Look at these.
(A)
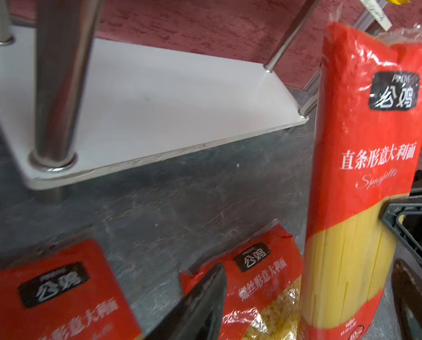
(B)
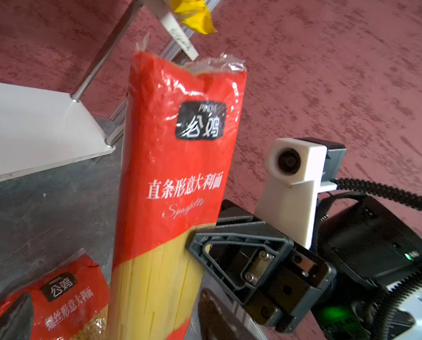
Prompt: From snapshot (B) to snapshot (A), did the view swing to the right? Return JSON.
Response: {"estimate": "no"}

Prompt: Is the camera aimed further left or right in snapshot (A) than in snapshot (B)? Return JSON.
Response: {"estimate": "left"}

